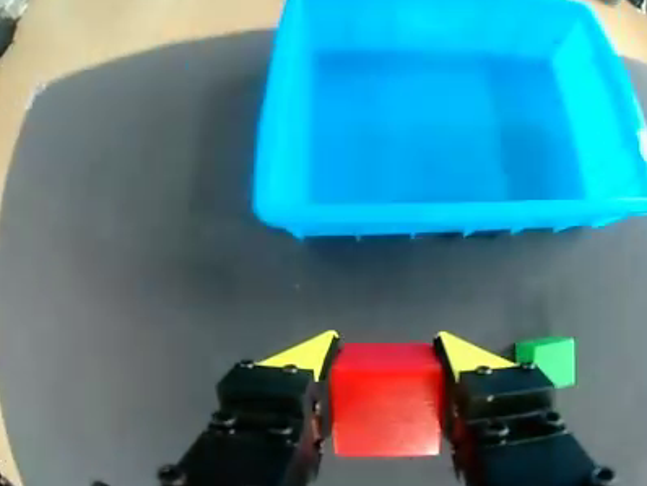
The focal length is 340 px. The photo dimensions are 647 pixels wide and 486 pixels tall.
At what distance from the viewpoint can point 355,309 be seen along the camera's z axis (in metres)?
0.208

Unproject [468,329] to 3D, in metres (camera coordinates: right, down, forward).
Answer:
(0.089, 0.056, 0.197)

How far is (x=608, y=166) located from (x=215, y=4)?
164.0 cm

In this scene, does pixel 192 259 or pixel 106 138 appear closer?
pixel 192 259

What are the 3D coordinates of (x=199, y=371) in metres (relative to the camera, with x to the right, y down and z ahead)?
(-0.087, 0.087, 0.212)

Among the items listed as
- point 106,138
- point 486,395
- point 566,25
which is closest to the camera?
point 486,395

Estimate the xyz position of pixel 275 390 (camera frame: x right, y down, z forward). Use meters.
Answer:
(-0.013, 0.037, 0.080)

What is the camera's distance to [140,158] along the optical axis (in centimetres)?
25.5

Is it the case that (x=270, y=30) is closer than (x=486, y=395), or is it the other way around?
(x=486, y=395)

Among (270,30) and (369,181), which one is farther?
(270,30)

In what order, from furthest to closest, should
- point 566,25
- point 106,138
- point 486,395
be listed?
point 106,138, point 566,25, point 486,395

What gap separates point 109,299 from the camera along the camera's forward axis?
0.229 meters

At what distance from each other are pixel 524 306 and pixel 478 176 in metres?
0.094

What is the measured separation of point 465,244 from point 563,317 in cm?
8.8

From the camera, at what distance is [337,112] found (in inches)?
9.08

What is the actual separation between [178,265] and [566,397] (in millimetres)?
285

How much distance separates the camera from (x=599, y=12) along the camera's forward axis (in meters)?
0.963

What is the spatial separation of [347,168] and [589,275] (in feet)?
0.621

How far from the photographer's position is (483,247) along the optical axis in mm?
202

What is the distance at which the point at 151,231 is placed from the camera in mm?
234

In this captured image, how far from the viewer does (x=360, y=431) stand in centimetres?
9.6

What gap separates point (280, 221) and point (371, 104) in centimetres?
12.6

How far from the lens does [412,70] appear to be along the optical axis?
0.228 metres
